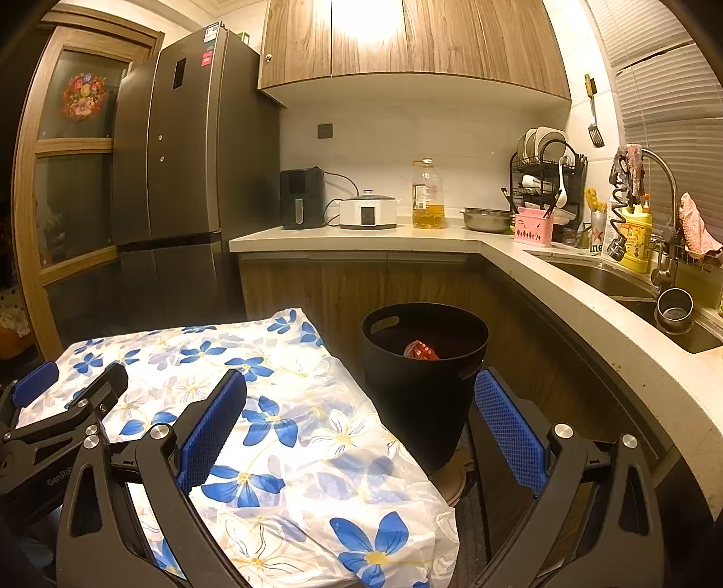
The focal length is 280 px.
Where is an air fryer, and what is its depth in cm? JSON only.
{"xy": [302, 198], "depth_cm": 127.7}
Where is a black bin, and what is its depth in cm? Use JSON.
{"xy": [425, 380], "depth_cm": 38.3}
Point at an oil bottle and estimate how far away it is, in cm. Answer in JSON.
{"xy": [426, 195], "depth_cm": 122.5}
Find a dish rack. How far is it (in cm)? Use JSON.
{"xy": [545, 172], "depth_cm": 96.6}
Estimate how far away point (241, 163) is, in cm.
107.4
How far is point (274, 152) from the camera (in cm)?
136.5
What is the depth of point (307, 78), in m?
0.981
